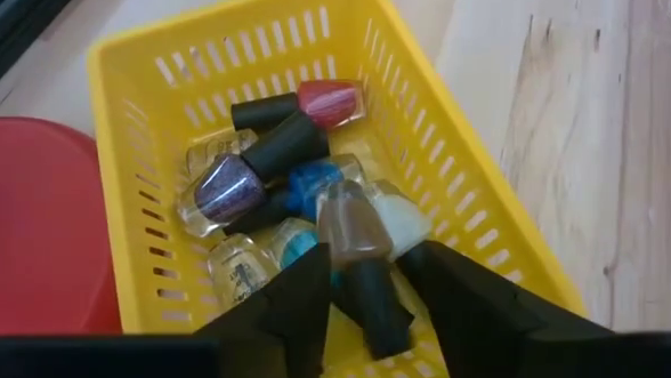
In this picture, how far from the camera is the brownish bottle @ (353,239) (cm)? Digits only. Answer: 12.7
In this picture, how far from the camera is the spot at pixel (338,334) (cm)? Digits only. Answer: 14.4
which is nearer, the spot at pixel (356,256) or the spot at pixel (237,315) Answer: spot at pixel (237,315)
Find the distance between the spot at pixel (639,199) and the camera. [cm] Digits only. Answer: 16.3
Find which of the spot at pixel (452,175) and the spot at pixel (17,209) lies farther from the camera. Answer: spot at pixel (17,209)
The spot at pixel (373,254) is how far from the camera (cm)? Digits only. Answer: 12.6
What's the spatial distance between the spot at pixel (338,334) and the brownish bottle @ (353,239) (cm)? Digits only. Answer: 4.4
